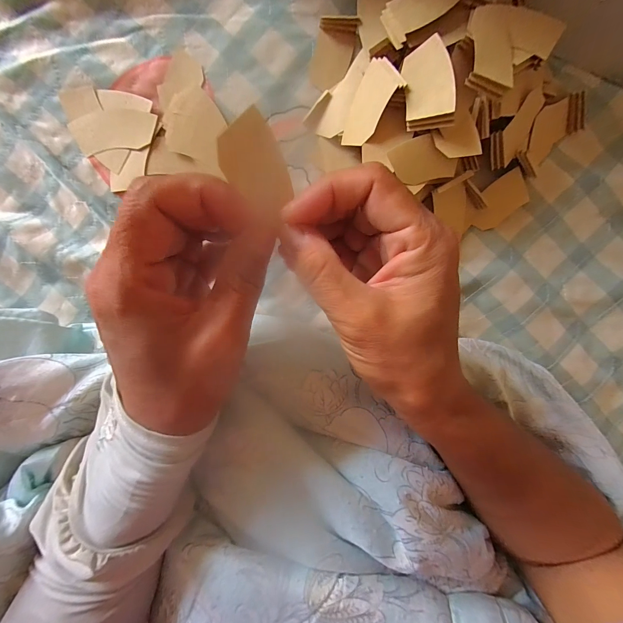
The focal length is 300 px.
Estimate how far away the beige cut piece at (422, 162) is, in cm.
18.6
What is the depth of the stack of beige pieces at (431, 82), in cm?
17.1
